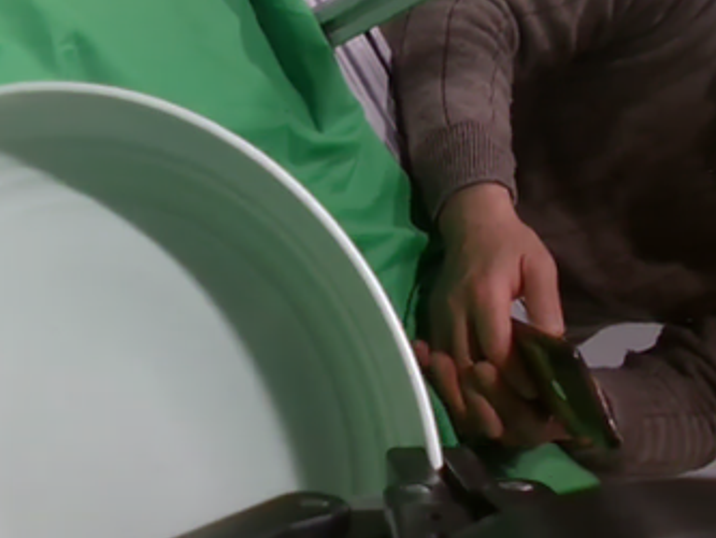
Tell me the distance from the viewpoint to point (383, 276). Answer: 737 millimetres
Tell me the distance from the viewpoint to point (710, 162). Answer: 947 millimetres
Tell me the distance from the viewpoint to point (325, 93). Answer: 714 millimetres
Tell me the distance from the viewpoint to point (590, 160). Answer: 1010 millimetres
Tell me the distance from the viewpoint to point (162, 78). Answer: 592 millimetres
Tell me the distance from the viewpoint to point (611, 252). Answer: 1027 millimetres
